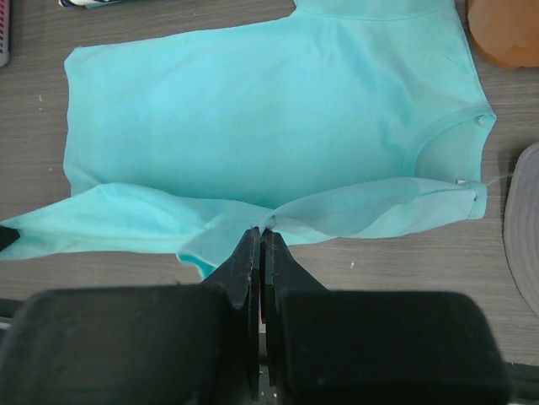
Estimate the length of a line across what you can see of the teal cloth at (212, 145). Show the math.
True size ≈ 57.9 cm
Endpoints: (67, 176), (481, 90)
Size in the image = √((481 − 67)² + (176 − 90)²) = 423 px
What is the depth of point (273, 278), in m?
0.09
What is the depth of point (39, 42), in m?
0.53
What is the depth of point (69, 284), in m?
0.51
